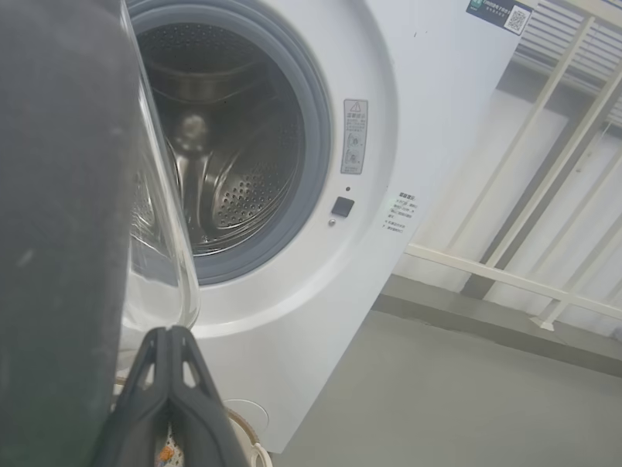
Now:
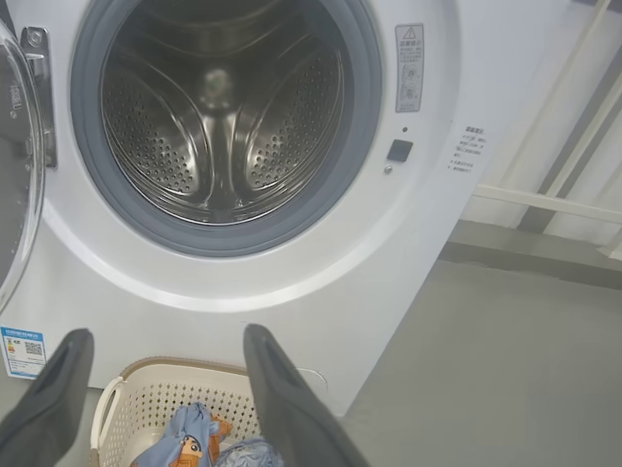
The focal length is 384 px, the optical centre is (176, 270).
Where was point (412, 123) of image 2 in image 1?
[354, 184]
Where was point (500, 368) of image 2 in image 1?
[433, 421]
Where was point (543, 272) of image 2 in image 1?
[481, 336]
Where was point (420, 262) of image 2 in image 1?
[356, 309]
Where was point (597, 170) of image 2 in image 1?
[532, 247]
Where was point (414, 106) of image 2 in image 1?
[356, 169]
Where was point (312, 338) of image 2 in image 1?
[256, 371]
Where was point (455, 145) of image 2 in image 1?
[389, 207]
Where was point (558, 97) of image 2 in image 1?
[501, 178]
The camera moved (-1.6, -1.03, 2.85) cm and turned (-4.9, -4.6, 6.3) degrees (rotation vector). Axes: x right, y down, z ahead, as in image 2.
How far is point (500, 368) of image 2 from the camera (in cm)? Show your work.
Same point in image 1: (433, 421)
Lens distortion: too large to triangulate
Depth by eye ≈ 82.8 cm
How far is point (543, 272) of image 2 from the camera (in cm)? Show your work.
Same point in image 1: (481, 336)
Lens distortion: too large to triangulate
Depth by eye ≈ 120.2 cm
